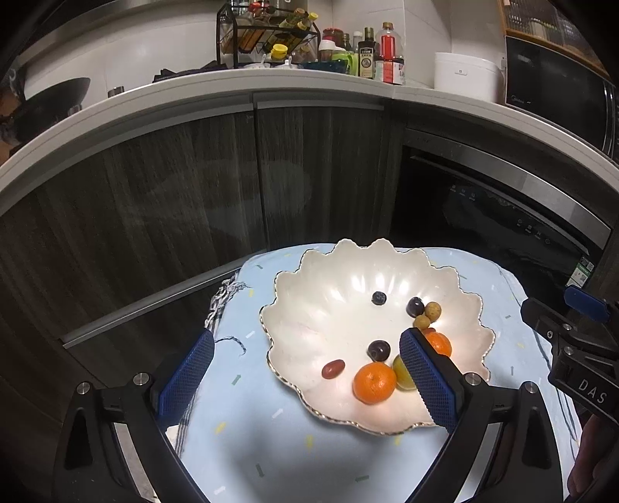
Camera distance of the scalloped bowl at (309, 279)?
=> Roughly 33.1 cm from the viewpoint.
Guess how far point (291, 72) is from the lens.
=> The depth is 32.5 cm.
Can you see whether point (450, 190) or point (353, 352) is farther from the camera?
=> I think point (450, 190).
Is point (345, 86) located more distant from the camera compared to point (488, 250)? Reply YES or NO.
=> NO.
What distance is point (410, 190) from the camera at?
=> About 59.9 cm.
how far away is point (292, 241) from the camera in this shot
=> 57.8 cm.
